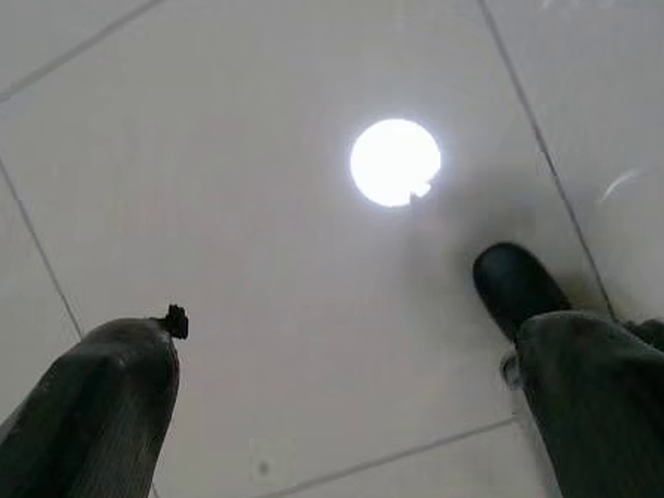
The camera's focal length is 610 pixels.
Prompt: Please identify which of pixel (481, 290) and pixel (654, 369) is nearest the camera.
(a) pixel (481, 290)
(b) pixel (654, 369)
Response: b

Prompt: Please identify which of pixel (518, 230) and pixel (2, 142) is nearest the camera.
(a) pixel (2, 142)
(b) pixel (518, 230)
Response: b

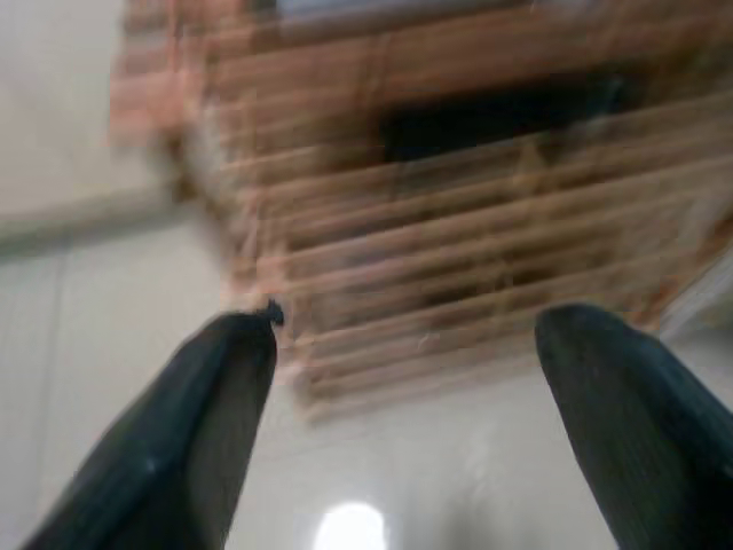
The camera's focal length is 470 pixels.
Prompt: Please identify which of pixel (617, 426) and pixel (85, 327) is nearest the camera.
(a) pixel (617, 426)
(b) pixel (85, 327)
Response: a

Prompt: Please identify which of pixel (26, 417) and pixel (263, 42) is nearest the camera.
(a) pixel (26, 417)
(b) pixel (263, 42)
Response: b

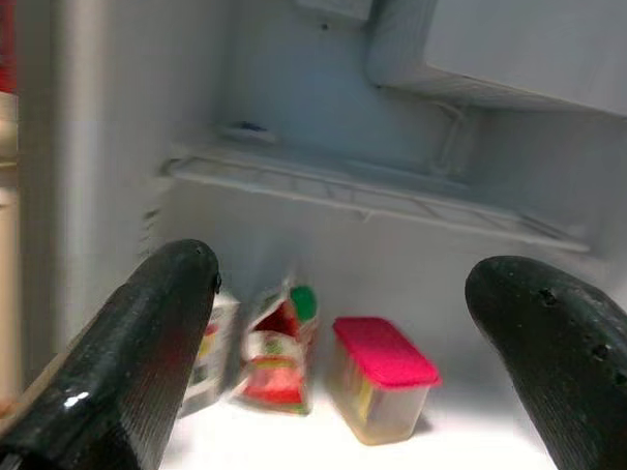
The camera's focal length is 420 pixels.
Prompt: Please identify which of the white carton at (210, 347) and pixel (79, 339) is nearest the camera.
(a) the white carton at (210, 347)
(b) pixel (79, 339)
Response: b

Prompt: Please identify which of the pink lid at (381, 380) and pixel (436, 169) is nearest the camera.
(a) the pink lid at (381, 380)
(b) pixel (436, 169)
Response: a

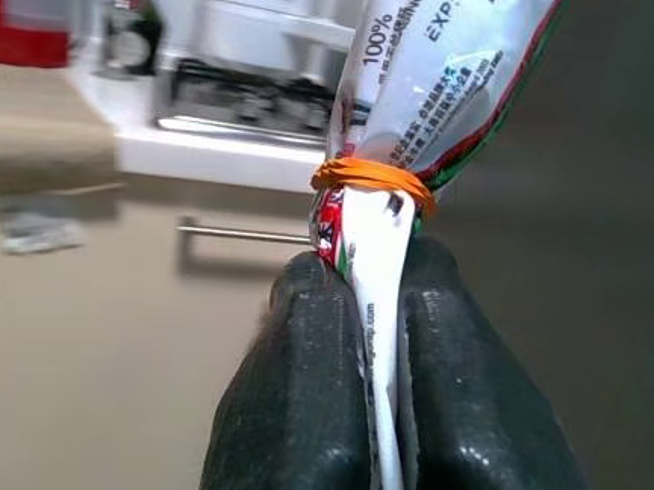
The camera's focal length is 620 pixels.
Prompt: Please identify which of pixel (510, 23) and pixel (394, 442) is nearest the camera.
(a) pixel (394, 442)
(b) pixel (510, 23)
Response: a

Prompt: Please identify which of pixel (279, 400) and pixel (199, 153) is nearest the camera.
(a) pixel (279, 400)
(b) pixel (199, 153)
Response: a

